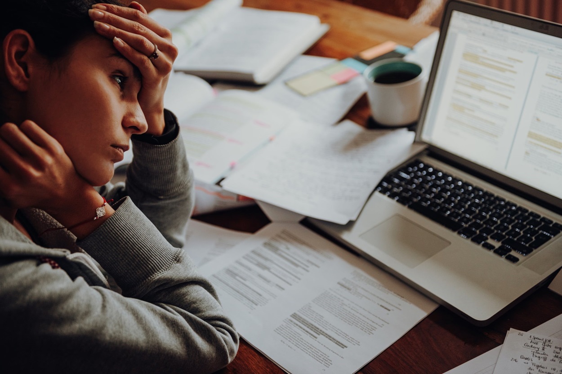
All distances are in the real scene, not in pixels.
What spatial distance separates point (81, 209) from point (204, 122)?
21.0 inches

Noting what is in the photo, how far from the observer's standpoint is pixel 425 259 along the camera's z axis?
0.73 m

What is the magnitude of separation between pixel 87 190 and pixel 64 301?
16cm

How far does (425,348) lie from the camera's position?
63 cm

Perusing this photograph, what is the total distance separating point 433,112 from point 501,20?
0.64ft

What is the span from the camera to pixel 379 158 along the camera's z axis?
0.94 metres

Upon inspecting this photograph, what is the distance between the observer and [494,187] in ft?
2.68

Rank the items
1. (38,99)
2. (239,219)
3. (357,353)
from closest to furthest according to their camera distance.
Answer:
(38,99), (357,353), (239,219)

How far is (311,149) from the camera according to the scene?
3.30ft

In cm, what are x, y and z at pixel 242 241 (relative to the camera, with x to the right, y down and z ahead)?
(-7, 10, 83)

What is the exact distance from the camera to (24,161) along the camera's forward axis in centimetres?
50

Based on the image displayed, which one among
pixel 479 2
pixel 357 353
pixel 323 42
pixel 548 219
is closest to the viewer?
pixel 357 353

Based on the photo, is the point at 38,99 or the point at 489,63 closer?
the point at 38,99

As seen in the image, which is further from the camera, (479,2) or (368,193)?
(479,2)

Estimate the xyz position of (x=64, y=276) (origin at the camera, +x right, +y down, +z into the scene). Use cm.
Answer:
(-23, 9, 49)

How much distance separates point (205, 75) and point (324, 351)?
89 cm

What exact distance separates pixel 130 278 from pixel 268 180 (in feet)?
1.25

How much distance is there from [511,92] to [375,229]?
0.31 m

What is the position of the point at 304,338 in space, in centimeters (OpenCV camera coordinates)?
(3, 21, 65)

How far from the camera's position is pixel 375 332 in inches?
25.7

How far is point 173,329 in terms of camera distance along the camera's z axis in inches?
22.3

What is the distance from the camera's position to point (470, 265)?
70 cm

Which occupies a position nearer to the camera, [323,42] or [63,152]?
[63,152]
